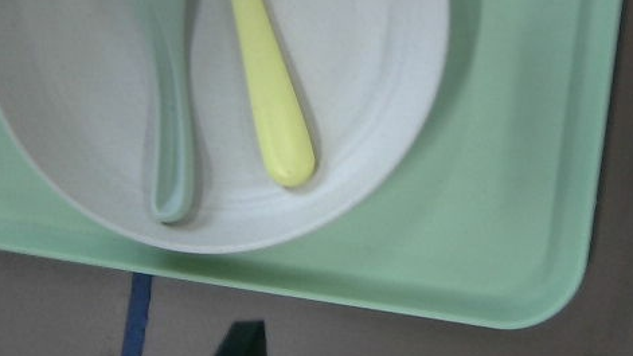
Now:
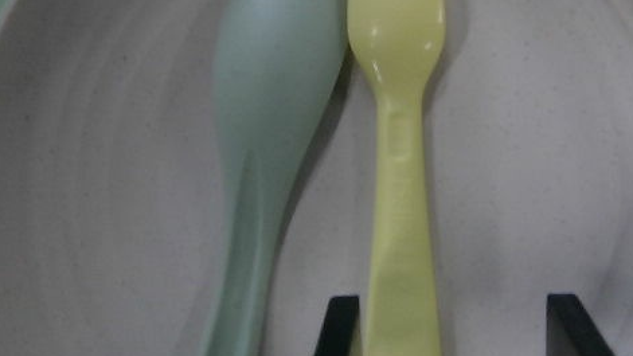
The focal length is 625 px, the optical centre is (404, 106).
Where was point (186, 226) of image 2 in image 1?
[128, 70]
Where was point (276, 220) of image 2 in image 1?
[181, 51]
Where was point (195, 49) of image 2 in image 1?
out of view
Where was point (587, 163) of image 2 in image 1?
out of view
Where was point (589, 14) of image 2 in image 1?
out of view
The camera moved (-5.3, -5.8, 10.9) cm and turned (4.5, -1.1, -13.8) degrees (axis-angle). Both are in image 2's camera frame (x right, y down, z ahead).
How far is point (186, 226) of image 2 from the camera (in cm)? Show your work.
Match in image 1: (128, 70)
Lens distortion: small
Corrected for the turn = (128, 70) rotated by (-4.5, 1.1, 13.8) degrees = (154, 56)
Shift in y = 56 − 226 = -170 px
Pixels from centre = 56 − 106 = -50 px
Depth = (focal length × move down − pixels from centre × move ahead) ÷ shift = (625 × (-5.8) − (-50) × 10.9) ÷ (-170) = (-3625 − (-545)) ÷ (-170) = -3080 ÷ (-170) = 18.1 cm
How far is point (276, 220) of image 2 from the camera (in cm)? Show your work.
Match in image 1: (181, 51)
Lens distortion: small
Corrected for the turn = (181, 51) rotated by (-4.5, 1.1, 13.8) degrees = (209, 51)
Shift in y = 51 − 220 = -169 px
Pixels from centre = 51 − 106 = -55 px
Depth = (focal length × move down − pixels from centre × move ahead) ÷ shift = (625 × (-5.8) − (-55) × 10.9) ÷ (-169) = (-3625 − (-599.5)) ÷ (-169) = -3025.5 ÷ (-169) = 17.9 cm
